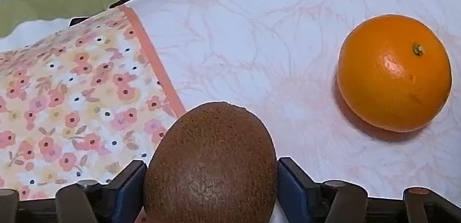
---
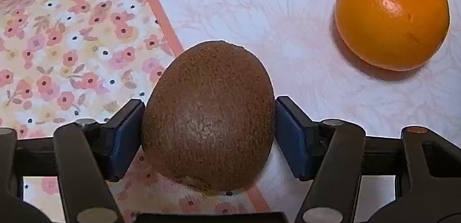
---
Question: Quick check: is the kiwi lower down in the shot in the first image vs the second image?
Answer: yes

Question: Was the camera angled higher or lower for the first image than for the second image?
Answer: higher

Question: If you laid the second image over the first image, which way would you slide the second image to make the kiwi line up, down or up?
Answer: down

